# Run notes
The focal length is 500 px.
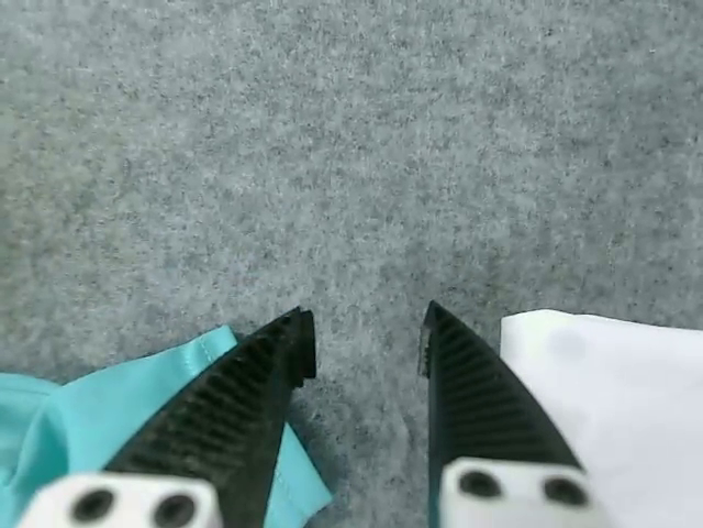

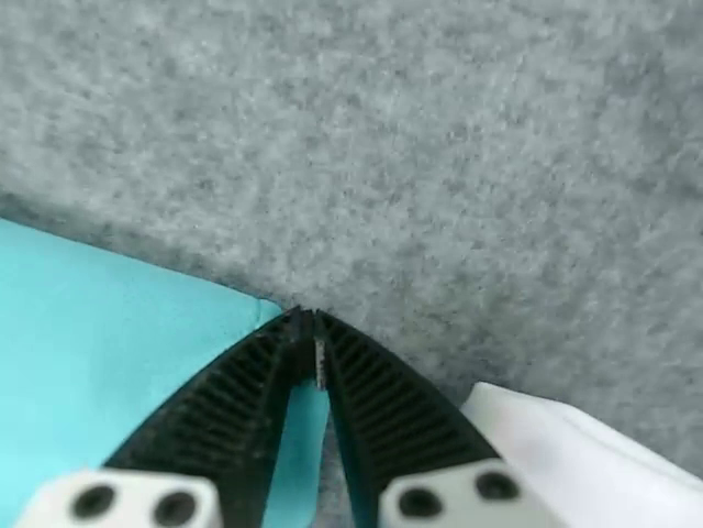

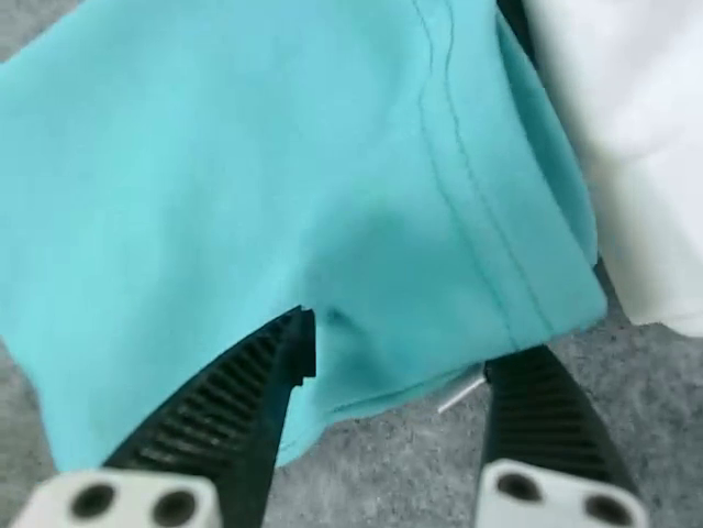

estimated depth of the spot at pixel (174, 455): 0.08 metres
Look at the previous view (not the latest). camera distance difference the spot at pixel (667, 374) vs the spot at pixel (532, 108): 0.02 metres
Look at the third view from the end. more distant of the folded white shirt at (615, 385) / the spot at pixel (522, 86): The spot at pixel (522, 86)
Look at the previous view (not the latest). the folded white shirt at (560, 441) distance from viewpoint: 0.12 metres
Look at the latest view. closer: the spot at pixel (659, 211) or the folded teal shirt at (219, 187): The spot at pixel (659, 211)
